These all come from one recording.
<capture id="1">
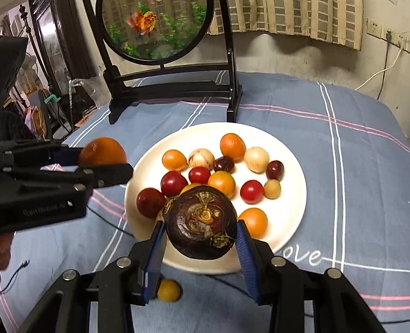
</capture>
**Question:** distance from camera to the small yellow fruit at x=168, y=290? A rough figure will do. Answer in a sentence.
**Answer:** The depth is 179 millimeters.

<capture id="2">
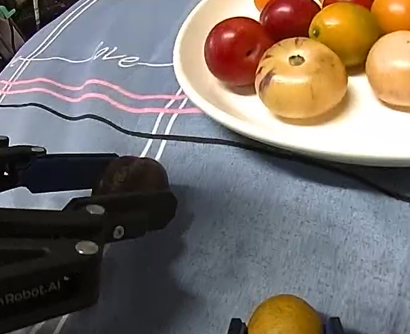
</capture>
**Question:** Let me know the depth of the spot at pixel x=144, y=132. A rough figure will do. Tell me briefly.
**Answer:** About 245 millimeters from the camera.

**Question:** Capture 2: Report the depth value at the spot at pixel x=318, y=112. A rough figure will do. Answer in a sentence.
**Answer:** The camera is 172 millimeters from the spot at pixel x=318, y=112.

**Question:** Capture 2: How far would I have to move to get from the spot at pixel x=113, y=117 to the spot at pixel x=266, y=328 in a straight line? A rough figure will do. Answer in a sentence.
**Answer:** It comes to 205 millimeters.

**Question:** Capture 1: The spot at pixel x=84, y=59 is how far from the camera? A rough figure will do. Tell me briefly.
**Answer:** 1168 millimeters from the camera.

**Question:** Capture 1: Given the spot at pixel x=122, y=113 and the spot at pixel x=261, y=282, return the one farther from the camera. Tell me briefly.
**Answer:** Looks like the spot at pixel x=122, y=113.

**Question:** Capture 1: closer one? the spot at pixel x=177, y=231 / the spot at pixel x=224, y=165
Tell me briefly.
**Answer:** The spot at pixel x=177, y=231, by the look of it.

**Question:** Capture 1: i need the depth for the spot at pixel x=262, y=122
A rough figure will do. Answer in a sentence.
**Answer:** The camera is 372 millimeters from the spot at pixel x=262, y=122.

